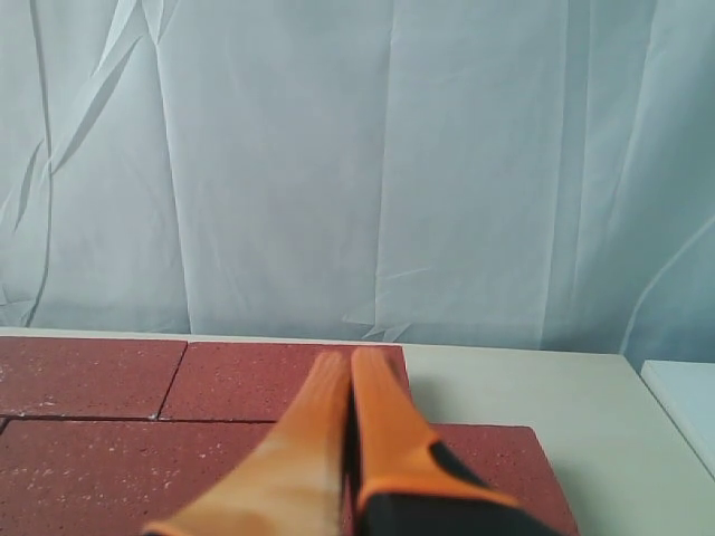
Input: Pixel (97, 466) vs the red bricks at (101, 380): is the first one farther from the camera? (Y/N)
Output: N.
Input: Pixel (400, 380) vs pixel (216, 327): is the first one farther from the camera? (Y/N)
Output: N.
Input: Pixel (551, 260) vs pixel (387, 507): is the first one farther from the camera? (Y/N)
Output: Y.
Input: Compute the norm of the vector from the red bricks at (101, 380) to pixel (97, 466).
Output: 4.3 in.
